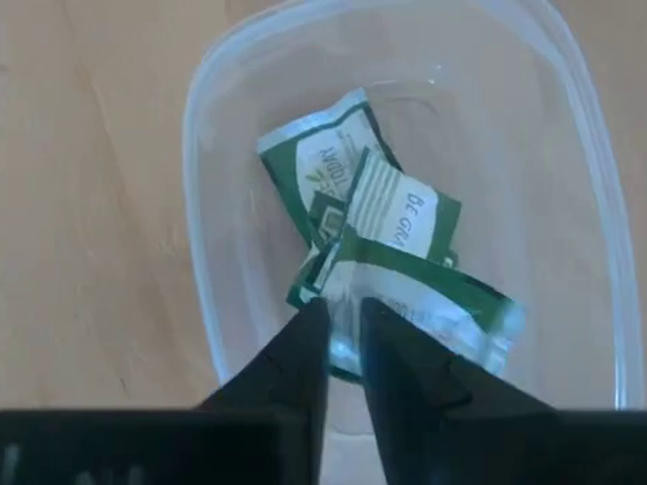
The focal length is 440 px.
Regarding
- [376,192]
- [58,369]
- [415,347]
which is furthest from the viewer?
[58,369]

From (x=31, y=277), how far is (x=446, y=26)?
158 millimetres

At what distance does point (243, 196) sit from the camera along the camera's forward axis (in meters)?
0.143

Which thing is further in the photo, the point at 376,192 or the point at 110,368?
the point at 110,368

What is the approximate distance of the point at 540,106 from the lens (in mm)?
145

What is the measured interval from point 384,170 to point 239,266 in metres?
0.057

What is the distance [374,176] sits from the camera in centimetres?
12.5

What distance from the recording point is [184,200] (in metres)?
0.142

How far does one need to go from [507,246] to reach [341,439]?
88 millimetres

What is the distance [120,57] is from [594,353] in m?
0.188

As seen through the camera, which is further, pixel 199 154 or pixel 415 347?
pixel 199 154

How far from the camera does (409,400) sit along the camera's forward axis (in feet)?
0.236

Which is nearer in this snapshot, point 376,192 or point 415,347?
point 415,347

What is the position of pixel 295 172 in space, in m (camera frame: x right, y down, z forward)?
(-0.009, -0.021, 0.132)

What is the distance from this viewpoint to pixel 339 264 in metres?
0.120

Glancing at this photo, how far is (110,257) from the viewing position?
5.61 inches

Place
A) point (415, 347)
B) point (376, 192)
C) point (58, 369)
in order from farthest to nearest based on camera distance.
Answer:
point (58, 369)
point (376, 192)
point (415, 347)

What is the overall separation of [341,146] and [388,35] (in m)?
0.041

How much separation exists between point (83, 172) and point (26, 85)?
3.2 cm

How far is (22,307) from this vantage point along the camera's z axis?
143 mm

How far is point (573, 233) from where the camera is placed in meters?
0.151

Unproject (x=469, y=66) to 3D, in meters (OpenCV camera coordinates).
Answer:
(0.047, -0.057, 0.142)

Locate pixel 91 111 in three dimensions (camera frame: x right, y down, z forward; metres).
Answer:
(-0.074, -0.042, 0.136)
